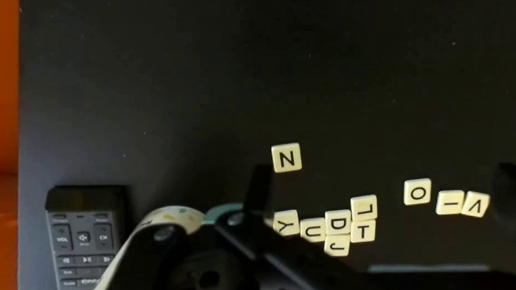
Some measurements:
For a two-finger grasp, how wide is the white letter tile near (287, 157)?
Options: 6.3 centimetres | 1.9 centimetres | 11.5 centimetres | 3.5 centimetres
1.9 centimetres

